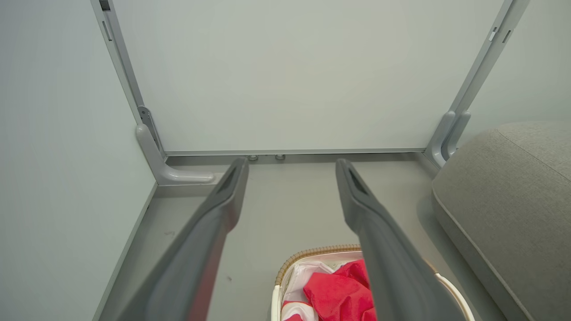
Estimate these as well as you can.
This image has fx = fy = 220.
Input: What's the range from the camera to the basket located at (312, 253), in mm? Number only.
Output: 396
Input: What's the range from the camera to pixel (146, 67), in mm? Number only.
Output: 532
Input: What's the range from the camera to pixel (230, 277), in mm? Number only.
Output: 494
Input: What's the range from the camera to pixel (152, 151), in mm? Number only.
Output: 536
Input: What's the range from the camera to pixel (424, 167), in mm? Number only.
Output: 844
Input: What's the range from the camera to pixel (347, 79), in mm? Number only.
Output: 618
